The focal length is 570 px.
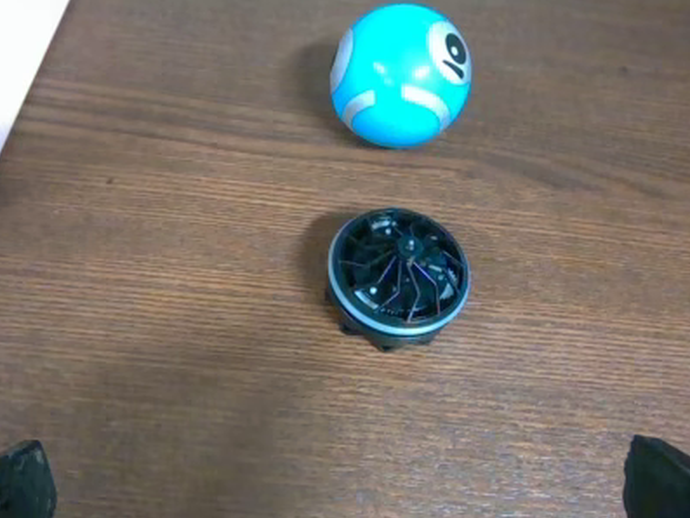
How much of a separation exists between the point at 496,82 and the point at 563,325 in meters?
0.14

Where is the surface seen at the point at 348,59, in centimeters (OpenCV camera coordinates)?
(0.1, -8.2, 23.4)

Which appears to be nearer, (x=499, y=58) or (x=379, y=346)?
(x=379, y=346)

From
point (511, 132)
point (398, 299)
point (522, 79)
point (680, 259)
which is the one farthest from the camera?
point (522, 79)

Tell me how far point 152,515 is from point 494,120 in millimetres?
235

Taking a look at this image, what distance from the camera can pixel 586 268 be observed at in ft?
0.82

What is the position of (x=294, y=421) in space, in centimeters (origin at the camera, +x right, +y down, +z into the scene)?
(-1.8, 5.7, 19.7)

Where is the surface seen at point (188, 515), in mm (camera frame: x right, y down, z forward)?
(-50, 82, 176)

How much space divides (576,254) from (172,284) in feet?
0.57

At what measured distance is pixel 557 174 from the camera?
27.8 cm

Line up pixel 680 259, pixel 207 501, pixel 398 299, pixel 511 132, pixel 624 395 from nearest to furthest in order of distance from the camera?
pixel 207 501
pixel 398 299
pixel 624 395
pixel 680 259
pixel 511 132

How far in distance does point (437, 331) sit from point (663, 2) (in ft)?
1.01

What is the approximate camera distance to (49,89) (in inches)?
10.23

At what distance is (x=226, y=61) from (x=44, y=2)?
0.09 m

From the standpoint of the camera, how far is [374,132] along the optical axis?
9.55 inches

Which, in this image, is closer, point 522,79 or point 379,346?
point 379,346

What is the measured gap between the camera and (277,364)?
207 millimetres

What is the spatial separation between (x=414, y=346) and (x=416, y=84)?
0.10 m

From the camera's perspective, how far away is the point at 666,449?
86 millimetres

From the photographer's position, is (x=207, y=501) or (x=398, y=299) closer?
(x=207, y=501)

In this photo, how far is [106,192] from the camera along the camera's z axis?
235 millimetres

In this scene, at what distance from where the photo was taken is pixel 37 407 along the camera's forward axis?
0.19 m

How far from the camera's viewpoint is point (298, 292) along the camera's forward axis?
0.734 ft
